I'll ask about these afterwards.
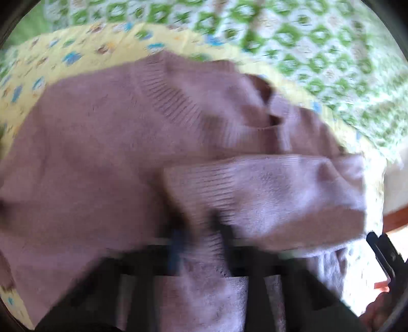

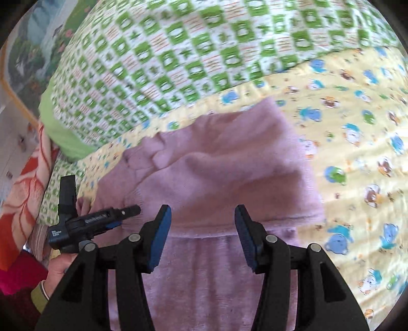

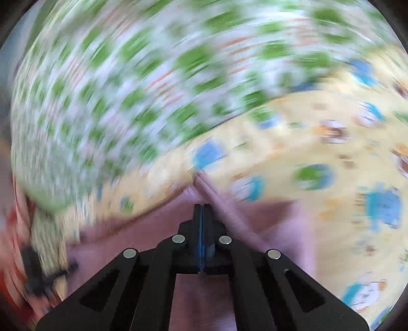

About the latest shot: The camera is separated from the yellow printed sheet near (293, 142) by eleven centimetres.
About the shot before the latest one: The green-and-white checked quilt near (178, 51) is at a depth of twenty-five centimetres.
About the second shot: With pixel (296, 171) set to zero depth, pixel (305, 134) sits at three centimetres.
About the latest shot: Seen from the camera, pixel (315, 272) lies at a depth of seven centimetres.
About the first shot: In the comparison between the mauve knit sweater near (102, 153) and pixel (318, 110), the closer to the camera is the mauve knit sweater near (102, 153).
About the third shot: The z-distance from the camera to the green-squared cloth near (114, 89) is fifteen centimetres.
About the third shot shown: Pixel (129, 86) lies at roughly fifteen centimetres from the camera.
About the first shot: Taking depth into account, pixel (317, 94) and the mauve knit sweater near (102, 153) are thirty-eight centimetres apart.
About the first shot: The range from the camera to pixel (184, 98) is thirteen centimetres.
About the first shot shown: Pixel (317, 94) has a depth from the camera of twenty-three centimetres.
